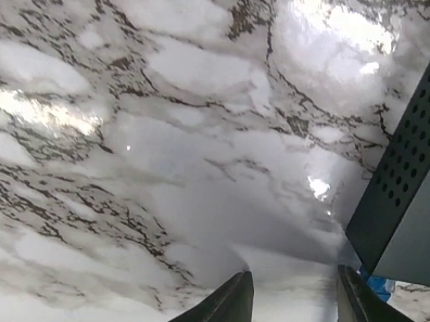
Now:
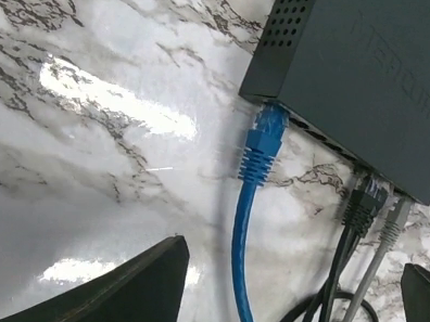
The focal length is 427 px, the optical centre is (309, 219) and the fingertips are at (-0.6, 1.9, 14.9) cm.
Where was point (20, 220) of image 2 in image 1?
out of view
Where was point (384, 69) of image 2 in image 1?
out of view
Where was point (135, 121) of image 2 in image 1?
[177, 239]
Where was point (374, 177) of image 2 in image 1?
out of view
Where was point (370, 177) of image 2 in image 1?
out of view
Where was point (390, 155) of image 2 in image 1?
out of view
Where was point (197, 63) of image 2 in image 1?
[260, 175]
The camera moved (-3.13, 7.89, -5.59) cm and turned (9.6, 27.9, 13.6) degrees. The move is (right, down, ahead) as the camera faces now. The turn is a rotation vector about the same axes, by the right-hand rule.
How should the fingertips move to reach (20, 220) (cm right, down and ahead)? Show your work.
Same point in image 1: out of view, so can't triangulate
Estimated depth ≈ 13.5 cm
Right of the camera ≈ -9.3 cm
Down from the camera ≈ 0.0 cm
From the fingertips = (right, down, depth) - fingertips = (-9.3, 0.0, 13.5) - (-0.6, 1.9, 14.9) = (-8.7, -1.9, -1.4) cm
Between the fingers? no
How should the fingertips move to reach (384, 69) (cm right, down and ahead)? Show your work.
Same point in image 1: out of view, so can't triangulate
Estimated depth ≈ 21.1 cm
Right of the camera = (x - centre x) × depth / focal length = (384 - 309) × 21.1 / 427 = 3.7 cm
Down from the camera = (y - centre y) × depth / focal length = (69 - 219) × 21.1 / 427 = -7.4 cm
From the fingertips = (right, down, depth) - fingertips = (3.7, -7.4, 21.1) - (-0.6, 1.9, 14.9) = (4.3, -9.3, 6.2) cm
Between the fingers? no
